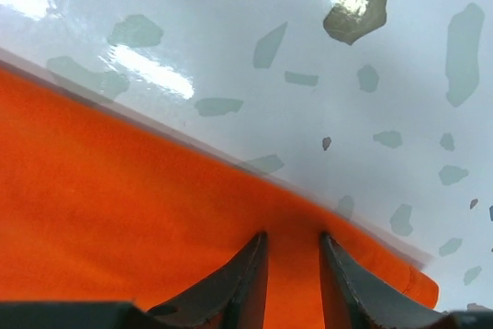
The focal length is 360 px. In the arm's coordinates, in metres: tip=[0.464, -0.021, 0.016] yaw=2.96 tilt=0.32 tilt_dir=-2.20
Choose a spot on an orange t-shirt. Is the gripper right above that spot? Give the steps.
Orange t-shirt: at (111, 211)
Going straight down, the gripper lands at: (291, 238)
Offset right in the image ≈ -0.067 m
Offset up in the image ≈ 0.021 m
Image right, in the arm's axes = (cos(yaw), sin(yaw)) = (cos(2.96), sin(2.96)) = (-0.984, 0.181)
Image up, in the arm's axes = (-sin(yaw), cos(yaw)) = (-0.181, -0.984)
Move = offset right * image right + offset up * image up = -0.067 * (-0.984, 0.181) + 0.021 * (-0.181, -0.984) = (0.062, -0.033) m
Goal = tip + move = (0.464, -0.021) + (0.062, -0.033) = (0.526, -0.054) m
Length of the move = sqrt(0.062^2 + (-0.033)^2) = 0.070 m
Lined up (within 0.02 m)? 0.070 >= 0.02, so no
